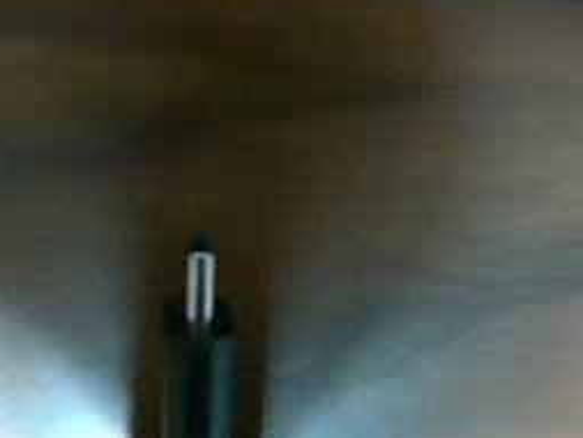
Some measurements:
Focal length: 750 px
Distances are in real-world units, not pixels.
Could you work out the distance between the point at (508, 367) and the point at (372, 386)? 1.4 centimeters
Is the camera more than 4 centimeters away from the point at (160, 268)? yep
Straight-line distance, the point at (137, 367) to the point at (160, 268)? 1.3 centimeters
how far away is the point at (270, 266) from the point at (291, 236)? 0.4 centimeters
